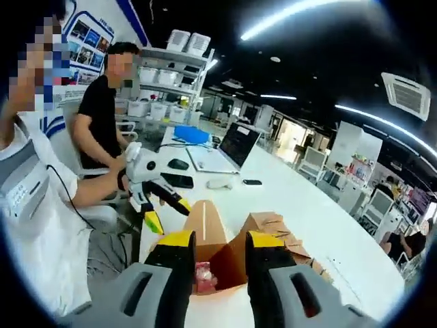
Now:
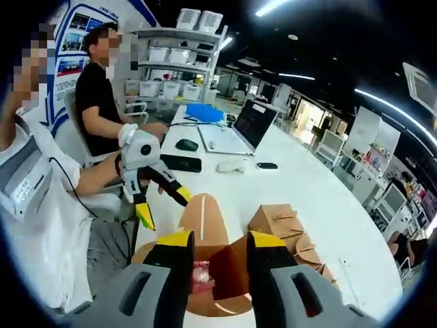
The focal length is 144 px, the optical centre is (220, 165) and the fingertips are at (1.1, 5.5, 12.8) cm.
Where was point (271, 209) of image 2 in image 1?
[259, 216]
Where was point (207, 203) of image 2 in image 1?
[208, 208]
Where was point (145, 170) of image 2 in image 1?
[147, 184]
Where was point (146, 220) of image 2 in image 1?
[156, 226]
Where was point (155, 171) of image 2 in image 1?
[157, 185]
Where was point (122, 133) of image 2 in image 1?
[131, 149]
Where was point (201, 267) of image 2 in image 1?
[203, 267]
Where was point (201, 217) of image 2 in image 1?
[203, 220]
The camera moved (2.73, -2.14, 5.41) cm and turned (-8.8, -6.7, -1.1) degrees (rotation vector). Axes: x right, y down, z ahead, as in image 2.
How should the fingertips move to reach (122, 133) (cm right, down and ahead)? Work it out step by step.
Match in image 1: (131, 149)
Lens distortion: too large to triangulate
Depth by eye ≈ 21.8 cm
Right of the camera ≈ -18.3 cm
Down from the camera ≈ -5.8 cm
From the fingertips = (right, down, depth) - fingertips = (-18.3, -5.8, 21.8) - (1.1, 5.5, 12.8) = (-19.4, -11.3, 9.0) cm
Would closing now pinch that exact spot? no
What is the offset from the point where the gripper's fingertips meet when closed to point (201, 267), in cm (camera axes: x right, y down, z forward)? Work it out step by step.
Match in image 1: (203, 267)
Lens distortion: significant, but it mostly cancels in the depth
Corrected for the turn = (203, 267) rotated by (8.8, 6.7, 1.1) degrees = (219, 236)
Parallax in y = 236 - 267 = -31 px
Pixels from centre = 236 - 165 = 71 px
Depth = (focal length * move down - pixels from centre * move ahead) / parallax = (144 * (-2.14) - 71 * 5.41) / (-31) = (-308.16 - 384.11) / (-31) = -692.27 / (-31) = 22.3 cm
Right of the camera ≈ -3.6 cm
Down from the camera ≈ 19.7 cm
From the fingertips = (right, down, depth) - fingertips = (-3.6, 19.7, 22.3) - (1.1, 5.5, 12.8) = (-4.7, 14.2, 9.5) cm
Would closing now pinch that exact spot? no
